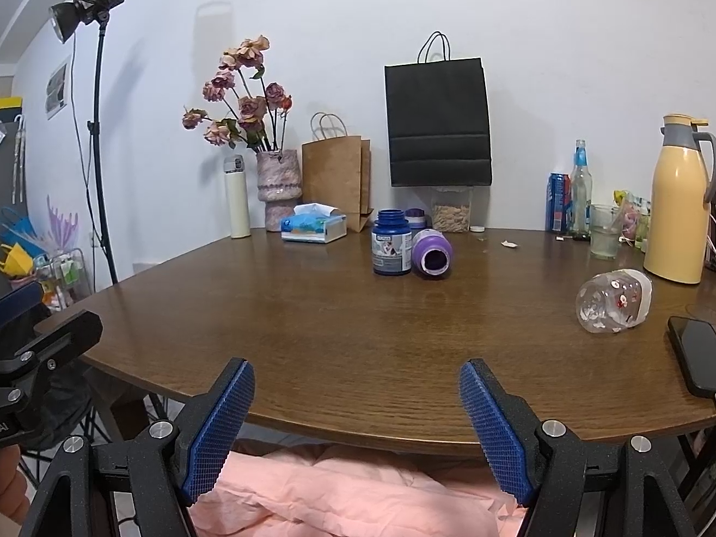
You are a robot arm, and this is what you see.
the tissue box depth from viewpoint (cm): 75.7
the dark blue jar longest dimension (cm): 10.3
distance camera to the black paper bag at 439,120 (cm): 72.3
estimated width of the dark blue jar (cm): 6.4
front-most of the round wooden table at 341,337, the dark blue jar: round wooden table
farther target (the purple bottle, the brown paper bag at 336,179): brown paper bag
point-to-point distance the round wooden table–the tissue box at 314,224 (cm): 45.8
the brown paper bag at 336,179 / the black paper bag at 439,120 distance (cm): 32.0
